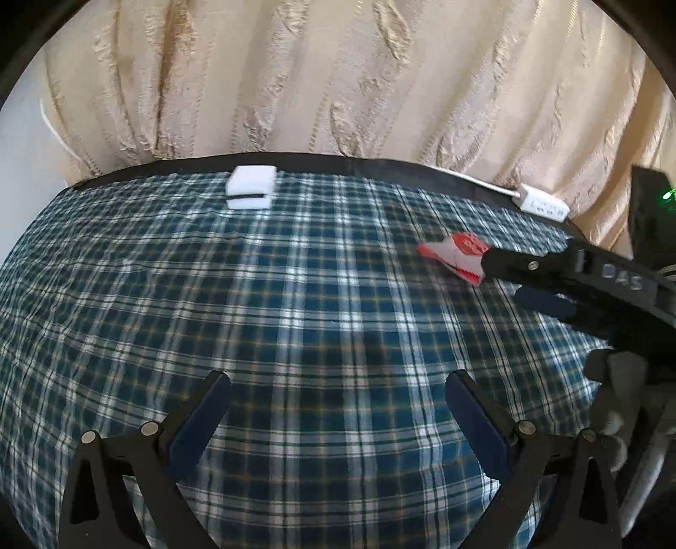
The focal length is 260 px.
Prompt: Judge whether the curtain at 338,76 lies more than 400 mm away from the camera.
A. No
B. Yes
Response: A

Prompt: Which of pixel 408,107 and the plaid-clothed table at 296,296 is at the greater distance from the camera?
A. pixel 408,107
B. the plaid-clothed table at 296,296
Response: A

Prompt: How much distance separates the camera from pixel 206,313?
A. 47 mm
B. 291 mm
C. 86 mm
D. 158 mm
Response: D

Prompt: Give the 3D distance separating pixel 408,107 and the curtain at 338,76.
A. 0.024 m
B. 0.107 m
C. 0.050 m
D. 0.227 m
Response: B

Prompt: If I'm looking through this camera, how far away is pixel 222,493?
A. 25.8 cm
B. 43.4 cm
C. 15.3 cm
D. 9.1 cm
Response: D

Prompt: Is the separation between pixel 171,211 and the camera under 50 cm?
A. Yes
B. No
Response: A

